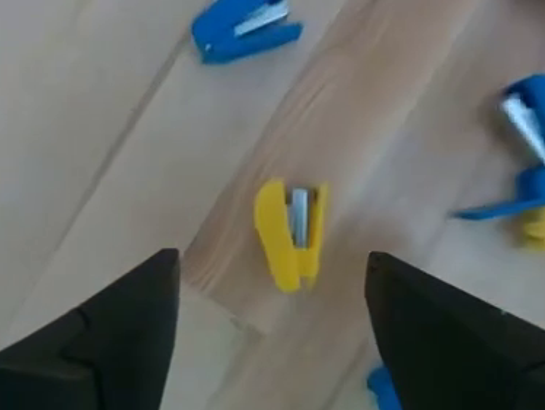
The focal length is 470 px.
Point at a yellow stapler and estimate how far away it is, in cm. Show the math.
Position in the image: (289, 210)
Edges: (281, 289), (292, 188)
Span in pixels = sqrt((292 - 281)^2 + (289 - 188)^2) = 102 px
Actual span ≈ 3.6 cm
Distance from the camera = focal length * actual span / span in pixels = 470 * 3.6 / 102 = 16.6 cm
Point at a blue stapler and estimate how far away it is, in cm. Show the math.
Position in the image: (239, 28)
Edges: (192, 35), (286, 1)
Span in pixels = sqrt((286 - 192)^2 + (35 - 1)^2) = 100 px
Actual span ≈ 3.7 cm
Distance from the camera = focal length * actual span / span in pixels = 470 * 3.7 / 100 = 17.4 cm
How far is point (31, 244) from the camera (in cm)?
18.7
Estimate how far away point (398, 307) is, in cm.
8.7
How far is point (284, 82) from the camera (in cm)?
18.4
